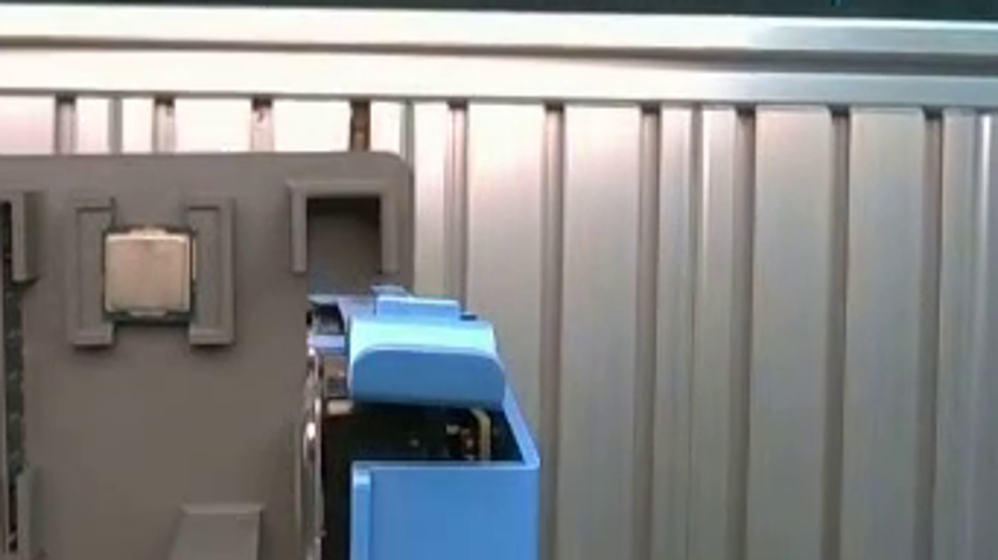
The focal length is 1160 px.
For the small square chip located at (153,272), the width is 3.4 centimeters.
From where the picture was taken, the small square chip located at (153,272) is about 45.2 centimeters away.
Comparing the blue bracket located at (439,541) and the grey tray located at (53,497), the more distant object is the grey tray.
